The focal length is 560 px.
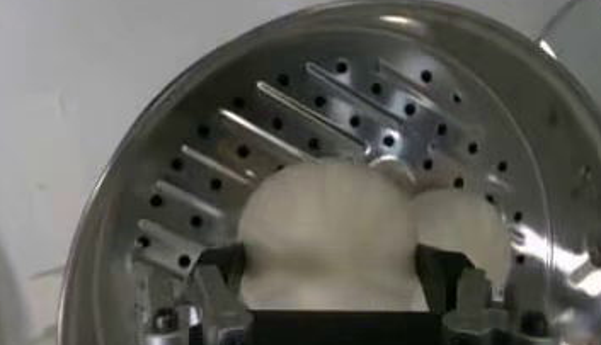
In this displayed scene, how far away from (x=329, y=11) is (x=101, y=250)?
0.508 feet

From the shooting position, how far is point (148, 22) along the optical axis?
429 millimetres

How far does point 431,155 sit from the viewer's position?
1.119 feet

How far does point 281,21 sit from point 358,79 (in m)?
0.094

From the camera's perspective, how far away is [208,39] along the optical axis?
442mm

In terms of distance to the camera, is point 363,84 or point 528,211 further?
point 528,211

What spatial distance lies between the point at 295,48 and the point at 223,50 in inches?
2.99

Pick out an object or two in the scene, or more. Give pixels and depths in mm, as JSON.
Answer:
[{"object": "perforated tray", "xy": [249, 145], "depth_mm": 310}]

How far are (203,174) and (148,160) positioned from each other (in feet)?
0.098

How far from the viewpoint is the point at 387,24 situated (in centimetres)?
28.5

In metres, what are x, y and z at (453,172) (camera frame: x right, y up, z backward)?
(0.095, 0.001, -0.347)

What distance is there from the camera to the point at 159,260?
306 millimetres

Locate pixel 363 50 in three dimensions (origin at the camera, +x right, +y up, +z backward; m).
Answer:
(0.036, 0.071, -0.317)

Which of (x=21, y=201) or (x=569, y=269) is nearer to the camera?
(x=569, y=269)

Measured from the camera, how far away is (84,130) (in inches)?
16.87

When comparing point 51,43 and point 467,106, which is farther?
point 51,43

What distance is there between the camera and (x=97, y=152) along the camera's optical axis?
0.433m

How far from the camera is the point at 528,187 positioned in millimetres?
360
